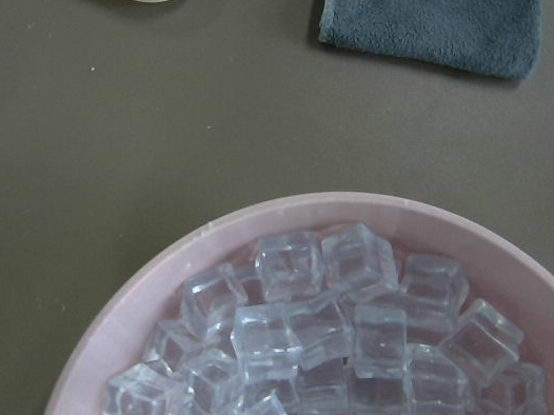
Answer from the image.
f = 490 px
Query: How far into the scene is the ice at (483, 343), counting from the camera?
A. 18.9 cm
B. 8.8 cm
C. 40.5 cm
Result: A
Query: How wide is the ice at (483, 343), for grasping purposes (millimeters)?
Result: 24 mm
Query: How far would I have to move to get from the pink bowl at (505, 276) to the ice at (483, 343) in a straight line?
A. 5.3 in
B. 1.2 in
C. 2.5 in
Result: B
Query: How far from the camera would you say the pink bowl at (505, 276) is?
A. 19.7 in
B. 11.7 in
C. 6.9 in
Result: C
